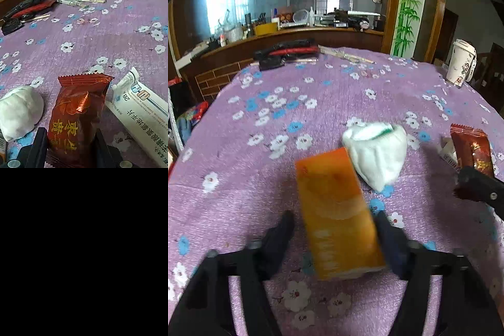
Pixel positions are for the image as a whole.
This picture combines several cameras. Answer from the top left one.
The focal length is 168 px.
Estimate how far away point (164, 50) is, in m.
0.216
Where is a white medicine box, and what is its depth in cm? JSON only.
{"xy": [158, 122], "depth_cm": 13.7}
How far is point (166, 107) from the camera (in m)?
0.142
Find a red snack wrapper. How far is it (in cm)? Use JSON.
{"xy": [78, 122], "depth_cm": 10.2}
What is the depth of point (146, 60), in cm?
21.5
